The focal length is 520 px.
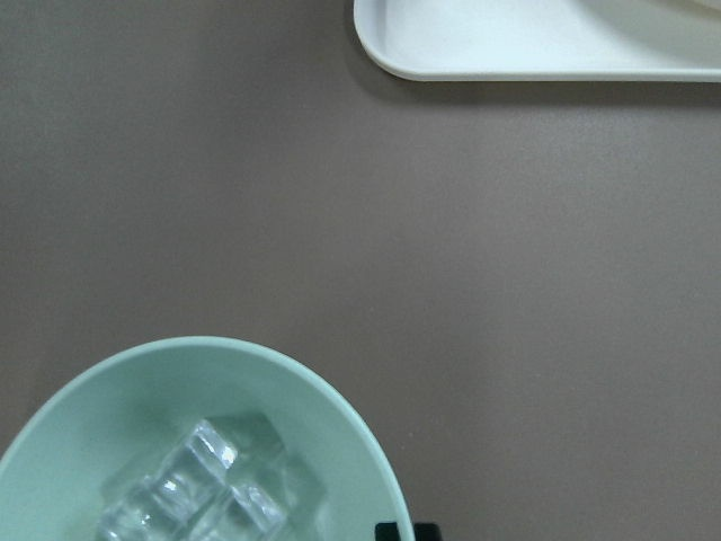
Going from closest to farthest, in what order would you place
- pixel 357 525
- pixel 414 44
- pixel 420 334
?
pixel 357 525 → pixel 420 334 → pixel 414 44

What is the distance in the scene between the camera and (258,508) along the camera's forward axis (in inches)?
7.44

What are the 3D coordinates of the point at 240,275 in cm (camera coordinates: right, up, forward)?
(-5.5, -0.3, 23.8)

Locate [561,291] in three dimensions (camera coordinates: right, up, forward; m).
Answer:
(0.087, -0.010, 0.228)

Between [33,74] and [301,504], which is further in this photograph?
[33,74]

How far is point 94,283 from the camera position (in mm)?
241

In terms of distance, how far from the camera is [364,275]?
23.5 centimetres

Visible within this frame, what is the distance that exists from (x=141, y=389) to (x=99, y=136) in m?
0.146

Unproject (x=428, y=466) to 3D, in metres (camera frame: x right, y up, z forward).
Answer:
(0.028, -0.082, 0.216)

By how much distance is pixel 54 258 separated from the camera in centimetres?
24.5

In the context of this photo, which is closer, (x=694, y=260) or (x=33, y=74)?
(x=694, y=260)

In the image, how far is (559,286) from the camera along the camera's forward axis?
22.9 cm

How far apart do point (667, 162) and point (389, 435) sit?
17.6cm

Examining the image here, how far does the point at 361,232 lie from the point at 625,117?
135mm

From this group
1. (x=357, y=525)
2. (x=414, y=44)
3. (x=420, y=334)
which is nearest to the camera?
(x=357, y=525)

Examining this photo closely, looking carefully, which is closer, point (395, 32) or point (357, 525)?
point (357, 525)

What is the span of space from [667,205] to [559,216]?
0.048 metres

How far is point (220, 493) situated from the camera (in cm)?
18.5

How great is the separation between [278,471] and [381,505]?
0.039 m

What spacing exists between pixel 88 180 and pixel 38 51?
0.267ft

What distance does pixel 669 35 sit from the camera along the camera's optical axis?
0.818 ft

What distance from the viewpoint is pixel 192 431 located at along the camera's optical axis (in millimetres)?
186

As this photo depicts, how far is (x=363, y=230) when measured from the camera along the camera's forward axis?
0.239 m
